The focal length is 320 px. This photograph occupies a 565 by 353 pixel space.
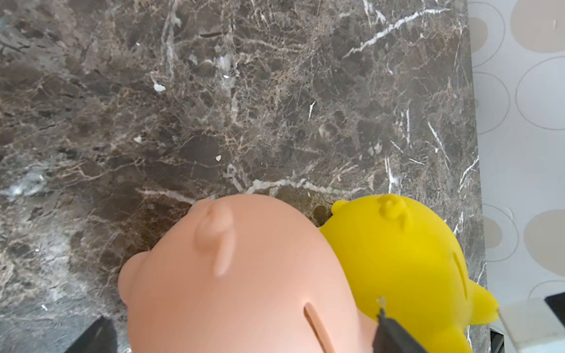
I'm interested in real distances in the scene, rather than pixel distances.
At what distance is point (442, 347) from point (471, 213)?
39.6 centimetres

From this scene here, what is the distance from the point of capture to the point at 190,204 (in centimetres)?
19.7

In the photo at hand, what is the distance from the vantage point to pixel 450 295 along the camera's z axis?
0.215 metres

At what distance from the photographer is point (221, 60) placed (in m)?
0.210

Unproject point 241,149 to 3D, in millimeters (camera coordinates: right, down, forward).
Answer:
(-30, -18, 225)

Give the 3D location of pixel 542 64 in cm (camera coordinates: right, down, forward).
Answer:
(39.8, -16.6, 54.8)

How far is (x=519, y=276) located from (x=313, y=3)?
0.607 m

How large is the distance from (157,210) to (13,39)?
105 millimetres

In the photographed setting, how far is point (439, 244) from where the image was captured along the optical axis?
0.728 ft

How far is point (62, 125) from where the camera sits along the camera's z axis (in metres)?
0.145

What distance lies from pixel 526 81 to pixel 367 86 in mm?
384

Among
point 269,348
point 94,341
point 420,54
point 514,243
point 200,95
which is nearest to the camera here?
point 94,341

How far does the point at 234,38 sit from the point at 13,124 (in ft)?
0.460

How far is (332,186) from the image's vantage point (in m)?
0.299

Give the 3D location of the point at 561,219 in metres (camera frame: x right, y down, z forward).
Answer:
(0.438, 0.061, 0.581)

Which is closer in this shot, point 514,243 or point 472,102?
point 472,102

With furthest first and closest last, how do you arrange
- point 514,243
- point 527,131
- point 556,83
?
point 514,243 > point 527,131 > point 556,83

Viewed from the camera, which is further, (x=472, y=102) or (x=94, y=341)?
(x=472, y=102)

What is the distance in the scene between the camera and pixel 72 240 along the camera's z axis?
15.1cm

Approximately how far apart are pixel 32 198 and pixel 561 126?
68.7cm

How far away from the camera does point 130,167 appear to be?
170 millimetres

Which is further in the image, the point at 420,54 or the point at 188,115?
the point at 420,54

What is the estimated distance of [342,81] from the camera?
1.009ft
